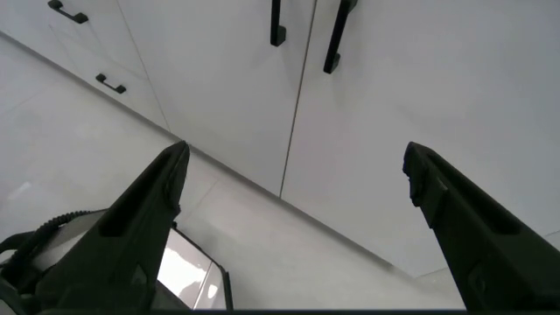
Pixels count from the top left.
lens-to-spot at pixel [31, 101] distance (meters): 1.015
the spot at pixel [463, 276] distance from viewpoint (meters): 0.084
depth at the spot at pixel [502, 185] (meters): 0.358
spatial distance the spot at pixel [31, 101] to the spot at pixel [463, 276] (meters): 1.341
depth reading for the spot at pixel [104, 244] (meters): 0.079
camera range to the spot at pixel [192, 184] (meters): 0.894
measured distance the spot at pixel [104, 244] to the spot at pixel [367, 75] (meters): 0.343
